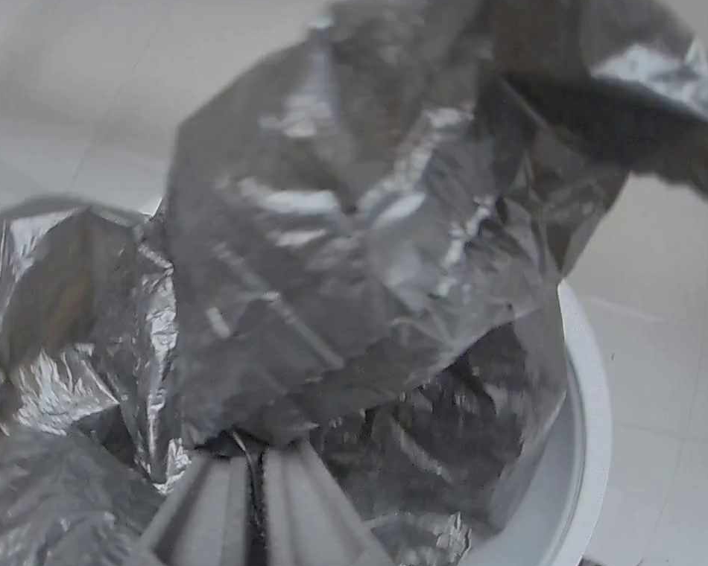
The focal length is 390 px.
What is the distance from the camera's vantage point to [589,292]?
0.409 metres

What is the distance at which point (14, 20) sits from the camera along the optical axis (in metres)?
0.422

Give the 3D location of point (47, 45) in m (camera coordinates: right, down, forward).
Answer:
(-0.484, -0.384, 0.418)

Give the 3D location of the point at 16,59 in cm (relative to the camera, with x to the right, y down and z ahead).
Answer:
(-55.0, -36.8, 41.0)

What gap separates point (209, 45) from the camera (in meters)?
0.431

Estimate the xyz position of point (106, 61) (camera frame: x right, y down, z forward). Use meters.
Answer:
(-0.343, -0.317, 0.418)

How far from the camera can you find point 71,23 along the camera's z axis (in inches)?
16.78

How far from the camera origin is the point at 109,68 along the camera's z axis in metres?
0.417

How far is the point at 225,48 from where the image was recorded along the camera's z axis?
43.1 cm

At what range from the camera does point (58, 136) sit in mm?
395

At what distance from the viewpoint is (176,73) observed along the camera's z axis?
1.382ft

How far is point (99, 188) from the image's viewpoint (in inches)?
15.31
